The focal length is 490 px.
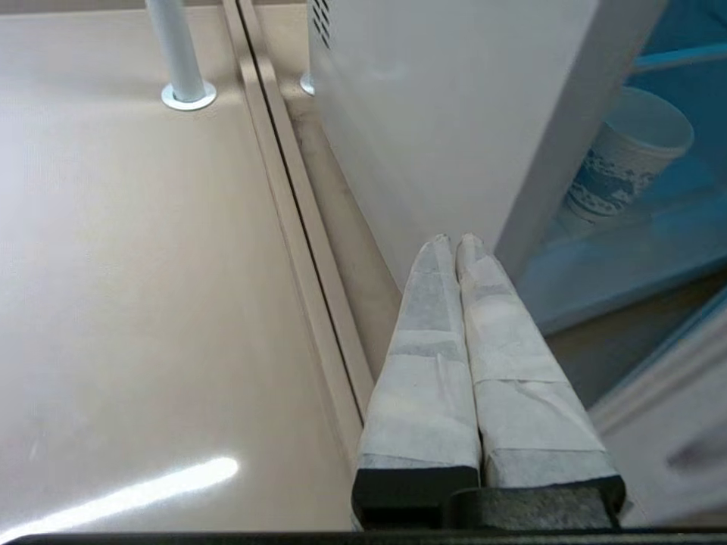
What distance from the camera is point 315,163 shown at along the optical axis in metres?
0.554

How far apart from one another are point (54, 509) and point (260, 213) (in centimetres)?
29.0

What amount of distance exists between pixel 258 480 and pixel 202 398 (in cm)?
7.9

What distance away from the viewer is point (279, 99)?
24.28 inches

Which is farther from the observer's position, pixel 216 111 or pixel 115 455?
pixel 216 111

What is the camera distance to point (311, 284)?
448 mm

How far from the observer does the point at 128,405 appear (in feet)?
1.292

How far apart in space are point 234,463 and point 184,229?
234mm

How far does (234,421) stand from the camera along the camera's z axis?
388 millimetres

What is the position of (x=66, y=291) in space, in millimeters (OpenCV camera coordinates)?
(-253, 16, 452)

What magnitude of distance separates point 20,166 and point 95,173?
2.91 inches

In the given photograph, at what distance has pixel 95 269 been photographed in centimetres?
46.7

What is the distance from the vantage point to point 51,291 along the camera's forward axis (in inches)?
17.78

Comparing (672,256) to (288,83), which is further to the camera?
(288,83)

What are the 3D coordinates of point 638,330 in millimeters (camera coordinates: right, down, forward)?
(263, 55, 448)

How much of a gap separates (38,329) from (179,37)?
347 millimetres

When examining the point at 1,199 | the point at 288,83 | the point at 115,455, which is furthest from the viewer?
the point at 288,83

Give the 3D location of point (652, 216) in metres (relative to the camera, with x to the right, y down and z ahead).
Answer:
(0.278, -0.055, 0.451)

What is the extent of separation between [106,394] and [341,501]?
19.8 cm

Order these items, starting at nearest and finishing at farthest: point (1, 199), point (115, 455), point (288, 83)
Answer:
point (115, 455), point (1, 199), point (288, 83)

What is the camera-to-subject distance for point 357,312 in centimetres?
44.9

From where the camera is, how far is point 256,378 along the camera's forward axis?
40.8cm

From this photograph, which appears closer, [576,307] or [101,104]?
[576,307]
